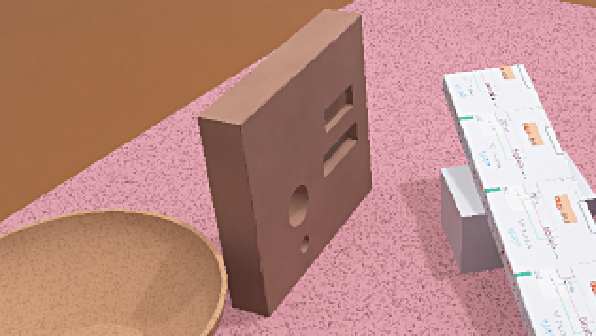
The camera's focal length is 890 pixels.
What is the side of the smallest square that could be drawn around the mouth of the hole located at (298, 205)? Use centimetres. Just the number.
2.1
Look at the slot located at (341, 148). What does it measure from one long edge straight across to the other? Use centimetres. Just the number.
1.3
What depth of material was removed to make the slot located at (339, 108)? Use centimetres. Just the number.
0.4
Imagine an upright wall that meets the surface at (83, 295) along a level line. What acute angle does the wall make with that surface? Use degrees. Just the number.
54
